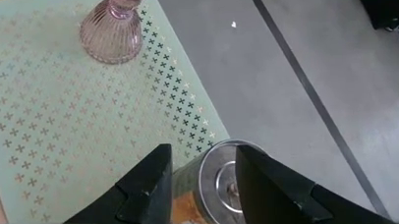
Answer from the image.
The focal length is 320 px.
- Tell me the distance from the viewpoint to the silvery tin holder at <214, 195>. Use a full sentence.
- Looking through the camera, the silvery tin holder at <214, 195> is about 0.238 meters away.
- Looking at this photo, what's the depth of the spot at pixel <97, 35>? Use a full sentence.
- From the viewpoint of this photo, the spot at pixel <97, 35> is 0.318 meters away.
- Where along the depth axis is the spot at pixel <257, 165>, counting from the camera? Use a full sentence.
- The spot at pixel <257, 165> is at a depth of 0.088 meters.
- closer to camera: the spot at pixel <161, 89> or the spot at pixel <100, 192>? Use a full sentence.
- Comparing how far the spot at pixel <161, 89> and the spot at pixel <100, 192> are from the camera, the nearer is the spot at pixel <100, 192>.
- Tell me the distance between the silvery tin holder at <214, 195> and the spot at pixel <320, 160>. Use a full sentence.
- Between the silvery tin holder at <214, 195> and the spot at pixel <320, 160>, the distance is 1.654 meters.
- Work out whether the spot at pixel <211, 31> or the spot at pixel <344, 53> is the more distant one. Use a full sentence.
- Comparing the spot at pixel <211, 31> with the spot at pixel <344, 53>, the object at greater depth is the spot at pixel <344, 53>.
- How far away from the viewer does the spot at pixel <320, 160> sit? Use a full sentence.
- Seen from the camera, the spot at pixel <320, 160> lies at a depth of 1.755 meters.
